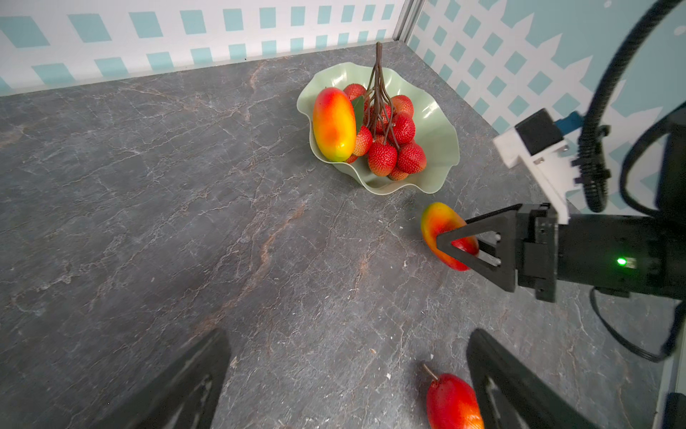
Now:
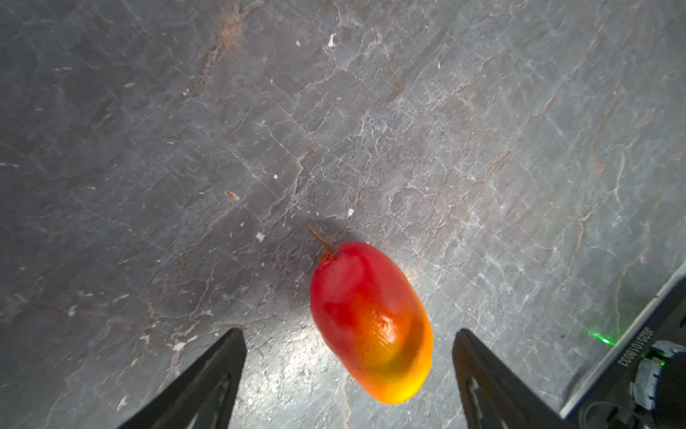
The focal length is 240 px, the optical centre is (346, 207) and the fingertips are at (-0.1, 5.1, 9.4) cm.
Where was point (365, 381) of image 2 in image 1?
out of view
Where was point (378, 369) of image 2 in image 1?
out of view
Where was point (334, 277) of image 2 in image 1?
[440, 395]
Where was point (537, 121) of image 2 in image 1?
[516, 290]
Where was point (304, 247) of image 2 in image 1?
[411, 382]
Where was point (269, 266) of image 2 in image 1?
[395, 396]
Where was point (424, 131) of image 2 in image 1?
[458, 303]
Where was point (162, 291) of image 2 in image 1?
[344, 416]
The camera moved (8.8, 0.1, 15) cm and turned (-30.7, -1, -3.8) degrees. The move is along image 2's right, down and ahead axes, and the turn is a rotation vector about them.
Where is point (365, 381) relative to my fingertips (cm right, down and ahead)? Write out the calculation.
In image 1: out of view, so can't triangulate
Estimated depth ≈ 10.9 cm
Right of the camera ≈ 0.8 cm
Down from the camera ≈ 7.4 cm
From the fingertips = (right, down, depth) - fingertips = (0.8, 7.4, 10.9) - (-0.1, 5.1, 9.4) = (0.9, 2.3, 1.5) cm
Between the fingers? no
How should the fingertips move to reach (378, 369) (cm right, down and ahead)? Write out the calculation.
In image 1: out of view, so can't triangulate
Estimated depth ≈ 10.3 cm
Right of the camera ≈ 1.3 cm
Down from the camera ≈ 6.5 cm
From the fingertips = (right, down, depth) - fingertips = (1.3, 6.5, 10.3) - (-0.1, 5.1, 9.4) = (1.4, 1.4, 0.9) cm
Between the fingers? maybe
